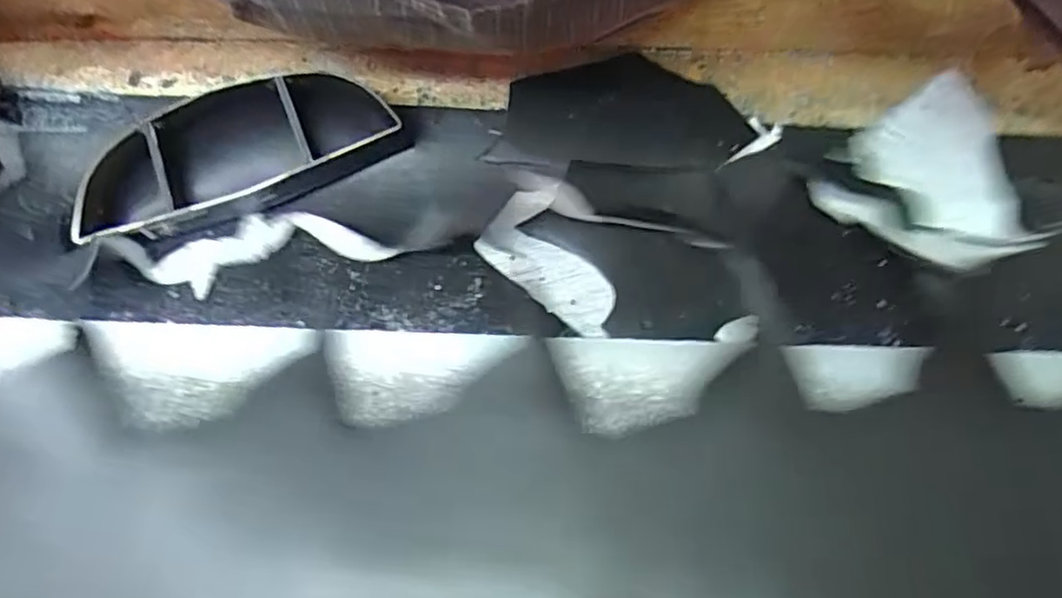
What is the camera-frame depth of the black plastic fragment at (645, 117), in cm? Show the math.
Edges: (506, 117), (756, 132)
Actual size across the line of sight ≈ 14.8 cm
Size in the image = √((756 − 506)² + (132 − 117)²) = 250 px
Focal length ≈ 650 px
Distance = focal length × actual size ÷ size in the image = 650 × 14.8 ÷ 250 = 38.5 cm
